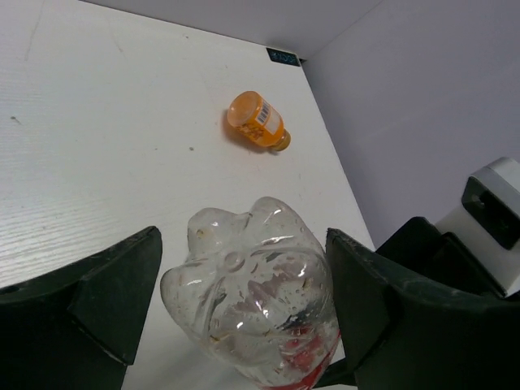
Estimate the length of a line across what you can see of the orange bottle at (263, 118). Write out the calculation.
Actual size ≈ 6.1 cm
Endpoints: (249, 138), (272, 107)
Size in the image = √((272 - 249)² + (138 - 107)²) = 39 px
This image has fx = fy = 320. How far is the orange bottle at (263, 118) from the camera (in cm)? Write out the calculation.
Depth = focal length × actual size / size in the image = 320 × 6.1 / 39 = 50.1 cm
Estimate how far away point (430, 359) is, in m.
0.062
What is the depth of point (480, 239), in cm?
20.2
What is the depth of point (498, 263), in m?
0.195
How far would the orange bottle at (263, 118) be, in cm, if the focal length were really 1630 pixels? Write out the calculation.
Depth = focal length × actual size / size in the image = 1630 × 6.1 / 39 = 254.9 cm
